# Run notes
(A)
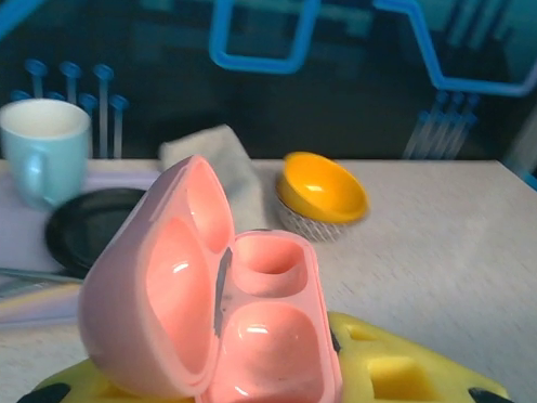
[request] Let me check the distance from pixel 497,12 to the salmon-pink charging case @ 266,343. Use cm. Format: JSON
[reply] {"result_cm": 73.9}
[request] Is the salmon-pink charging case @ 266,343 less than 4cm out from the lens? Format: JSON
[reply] {"result": false}
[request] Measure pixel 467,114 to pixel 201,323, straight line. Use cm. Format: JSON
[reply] {"result_cm": 80.3}
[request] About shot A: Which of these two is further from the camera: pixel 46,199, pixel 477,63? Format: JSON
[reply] {"result": "pixel 477,63"}
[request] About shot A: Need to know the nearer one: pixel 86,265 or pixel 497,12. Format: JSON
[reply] {"result": "pixel 86,265"}
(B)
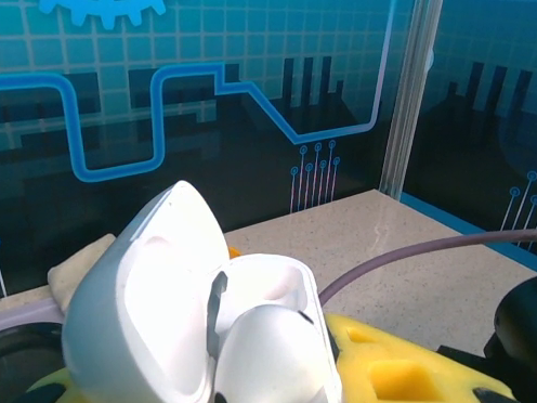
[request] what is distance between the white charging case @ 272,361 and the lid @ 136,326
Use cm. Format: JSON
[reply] {"result_cm": 1.7}
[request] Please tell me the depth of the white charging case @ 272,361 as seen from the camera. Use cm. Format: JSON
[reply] {"result_cm": 5.4}
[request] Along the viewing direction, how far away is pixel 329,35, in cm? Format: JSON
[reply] {"result_cm": 72.6}
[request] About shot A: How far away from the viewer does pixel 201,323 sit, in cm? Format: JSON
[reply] {"result_cm": 6.9}
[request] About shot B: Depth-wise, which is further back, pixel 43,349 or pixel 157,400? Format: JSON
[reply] {"result": "pixel 43,349"}
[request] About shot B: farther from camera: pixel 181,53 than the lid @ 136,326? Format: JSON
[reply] {"result": true}
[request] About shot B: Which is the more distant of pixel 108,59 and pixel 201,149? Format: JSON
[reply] {"result": "pixel 201,149"}
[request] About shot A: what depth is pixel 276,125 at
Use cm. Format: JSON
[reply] {"result_cm": 63.6}
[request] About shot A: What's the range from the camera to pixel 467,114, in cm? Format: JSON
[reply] {"result_cm": 75.8}
